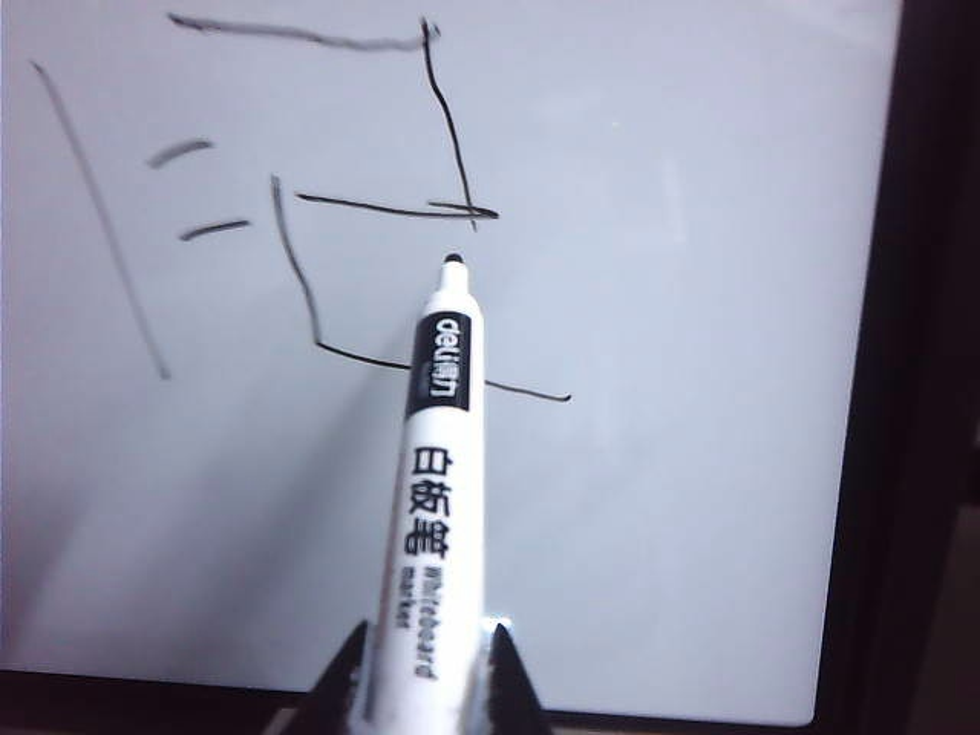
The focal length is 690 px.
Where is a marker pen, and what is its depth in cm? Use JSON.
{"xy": [426, 634], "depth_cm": 9.0}
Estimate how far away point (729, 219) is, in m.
0.224
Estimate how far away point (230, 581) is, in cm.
37.8
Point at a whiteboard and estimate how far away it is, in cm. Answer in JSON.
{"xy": [676, 156], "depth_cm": 21.5}
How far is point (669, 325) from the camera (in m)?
0.249
